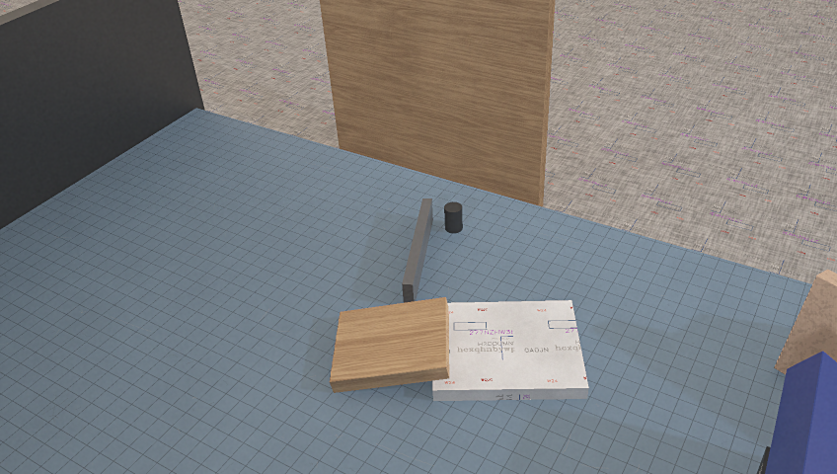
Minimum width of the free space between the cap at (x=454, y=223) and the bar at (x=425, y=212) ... 0.013 metres
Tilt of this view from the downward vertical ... 52°
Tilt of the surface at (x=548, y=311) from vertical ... 90°
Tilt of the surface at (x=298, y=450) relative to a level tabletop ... 0°
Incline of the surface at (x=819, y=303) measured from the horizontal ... 75°
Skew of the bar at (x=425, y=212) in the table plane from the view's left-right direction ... 82°
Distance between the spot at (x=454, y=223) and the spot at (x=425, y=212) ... 0.029 metres
